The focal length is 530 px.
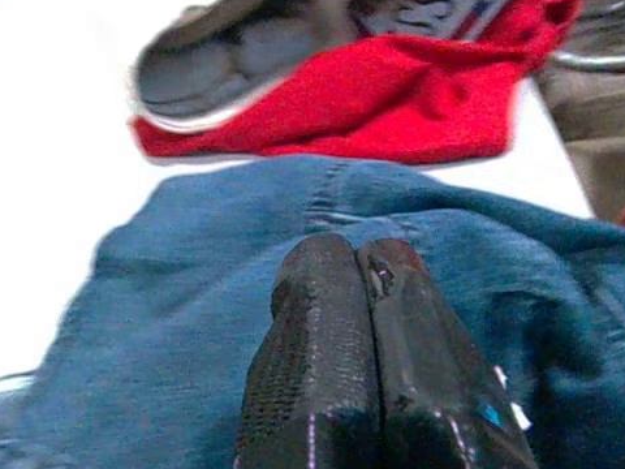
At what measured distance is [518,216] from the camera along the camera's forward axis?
0.440 feet

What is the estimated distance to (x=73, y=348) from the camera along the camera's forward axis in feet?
0.47

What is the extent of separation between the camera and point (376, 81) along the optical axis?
0.35 m

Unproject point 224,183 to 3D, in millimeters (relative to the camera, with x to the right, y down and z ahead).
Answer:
(-30, -17, 176)

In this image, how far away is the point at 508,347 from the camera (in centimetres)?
11.3

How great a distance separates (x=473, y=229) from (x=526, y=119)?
264 mm

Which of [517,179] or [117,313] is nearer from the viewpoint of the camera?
[117,313]

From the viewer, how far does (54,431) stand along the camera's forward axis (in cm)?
11.7

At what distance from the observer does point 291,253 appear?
7.9 cm

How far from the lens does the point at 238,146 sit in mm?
360

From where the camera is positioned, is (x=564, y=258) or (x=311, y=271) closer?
(x=311, y=271)

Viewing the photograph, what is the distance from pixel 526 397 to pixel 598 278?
3.3 cm

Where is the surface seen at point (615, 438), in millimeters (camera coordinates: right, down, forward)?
(60, 41, 105)

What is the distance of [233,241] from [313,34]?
291mm

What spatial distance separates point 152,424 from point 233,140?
268 millimetres

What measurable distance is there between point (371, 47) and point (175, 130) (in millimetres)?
149

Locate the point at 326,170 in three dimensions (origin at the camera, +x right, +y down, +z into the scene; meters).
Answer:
(0.004, -0.019, 0.155)

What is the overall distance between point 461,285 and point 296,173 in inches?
2.58

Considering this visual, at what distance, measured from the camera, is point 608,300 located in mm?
116

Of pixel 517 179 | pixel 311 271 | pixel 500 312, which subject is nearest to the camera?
pixel 311 271

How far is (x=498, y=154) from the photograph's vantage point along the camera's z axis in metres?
0.33

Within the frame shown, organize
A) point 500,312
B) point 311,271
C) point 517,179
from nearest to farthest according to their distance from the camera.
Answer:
point 311,271 < point 500,312 < point 517,179

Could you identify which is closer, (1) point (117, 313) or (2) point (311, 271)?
(2) point (311, 271)
